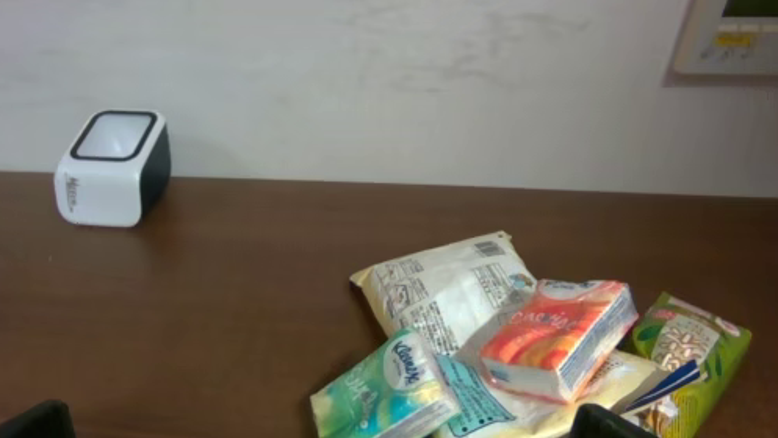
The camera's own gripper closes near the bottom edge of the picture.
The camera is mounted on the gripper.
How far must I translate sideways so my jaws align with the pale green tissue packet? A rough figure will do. 31 mm right.
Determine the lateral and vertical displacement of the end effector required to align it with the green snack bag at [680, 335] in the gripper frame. 213 mm right, 103 mm down.
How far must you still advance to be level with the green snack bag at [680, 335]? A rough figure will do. Approx. 179 mm.
